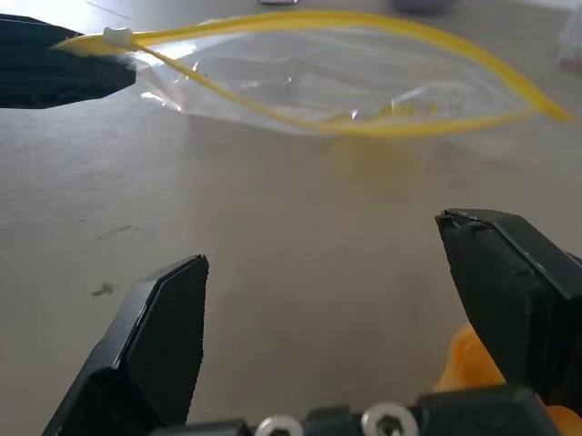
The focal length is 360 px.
Prompt: Of the surface at x=98, y=260 and the surface at x=42, y=174, which sits deeper in the scene?
Response: surface at x=42, y=174

Prompt: How far does the camera sit from the surface at x=192, y=368 (cm)? Round it. Digits only.
Response: 8

Prompt: Hey, which is nearer the camera, the surface at x=479, y=308 or the surface at x=189, y=229?
Response: surface at x=479, y=308

